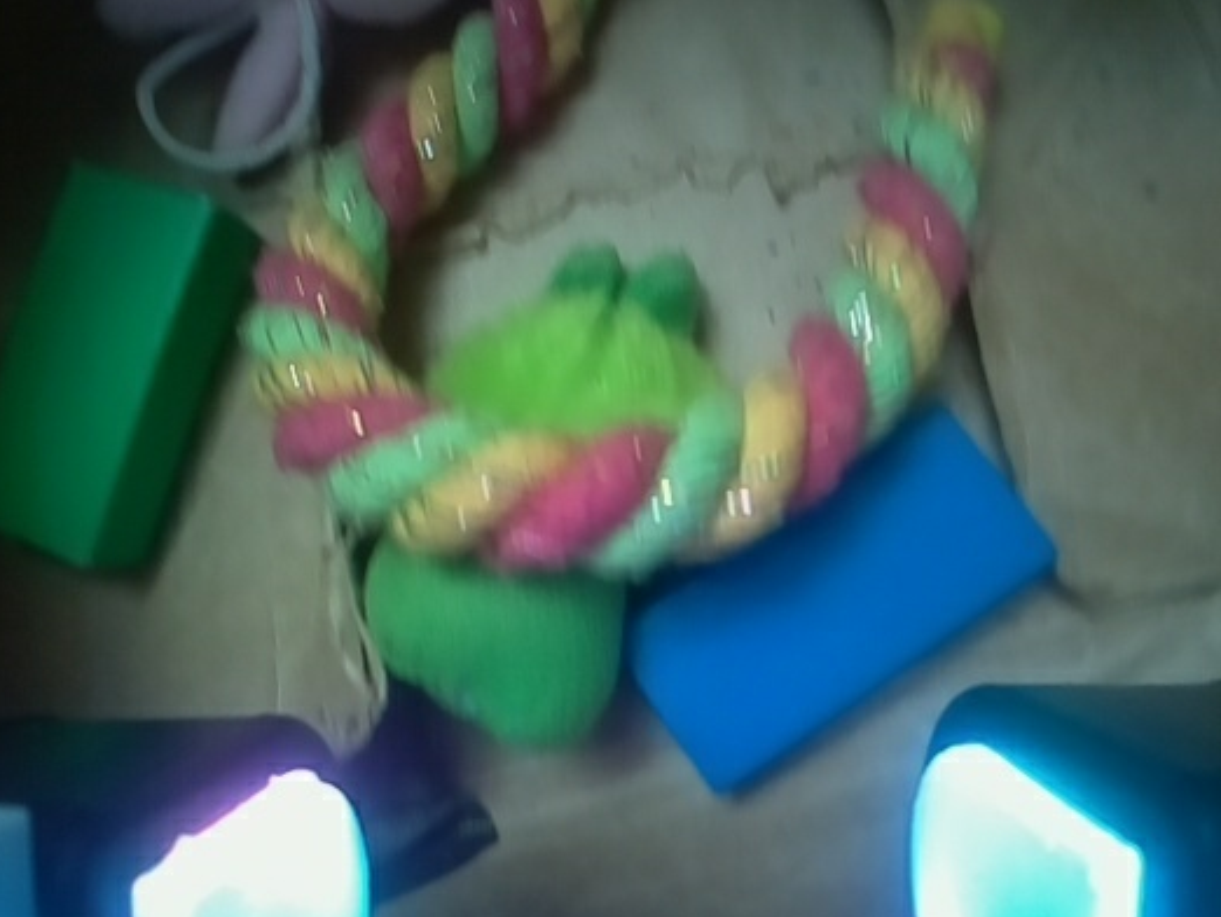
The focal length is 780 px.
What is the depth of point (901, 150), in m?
0.112
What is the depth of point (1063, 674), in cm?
11.9
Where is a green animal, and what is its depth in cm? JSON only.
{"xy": [571, 370], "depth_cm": 10.6}
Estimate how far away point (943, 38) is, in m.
0.116
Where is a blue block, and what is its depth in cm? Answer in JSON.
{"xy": [840, 600], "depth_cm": 11.2}
